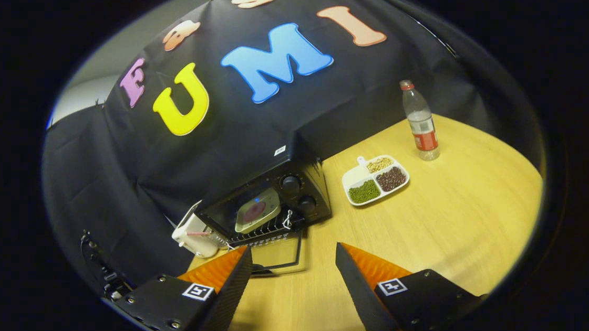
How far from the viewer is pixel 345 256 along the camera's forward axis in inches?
4.50

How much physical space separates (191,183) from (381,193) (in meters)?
0.794

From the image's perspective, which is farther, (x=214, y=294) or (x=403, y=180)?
(x=403, y=180)

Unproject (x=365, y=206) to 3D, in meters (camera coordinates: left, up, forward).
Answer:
(-0.158, -0.100, 0.339)

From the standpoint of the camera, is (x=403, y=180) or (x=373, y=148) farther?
(x=373, y=148)

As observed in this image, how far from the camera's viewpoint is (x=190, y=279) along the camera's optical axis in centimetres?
6.9

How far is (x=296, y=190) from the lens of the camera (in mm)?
323

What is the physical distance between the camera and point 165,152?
0.642 meters

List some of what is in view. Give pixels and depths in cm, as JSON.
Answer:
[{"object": "plate", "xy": [258, 210], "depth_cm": 41.7}, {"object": "plastic bottle", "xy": [420, 122], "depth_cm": 26.7}]

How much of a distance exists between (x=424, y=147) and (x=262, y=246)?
0.461 meters

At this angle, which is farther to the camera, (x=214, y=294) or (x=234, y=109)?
(x=234, y=109)

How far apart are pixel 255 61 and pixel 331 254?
0.666 meters

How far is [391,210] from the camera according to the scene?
28.6cm

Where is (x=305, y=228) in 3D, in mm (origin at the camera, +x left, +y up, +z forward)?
(-28, -176, 384)

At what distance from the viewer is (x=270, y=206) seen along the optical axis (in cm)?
40.0

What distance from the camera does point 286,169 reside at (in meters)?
0.316

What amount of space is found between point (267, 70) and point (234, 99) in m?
0.166

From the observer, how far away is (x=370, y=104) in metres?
0.502
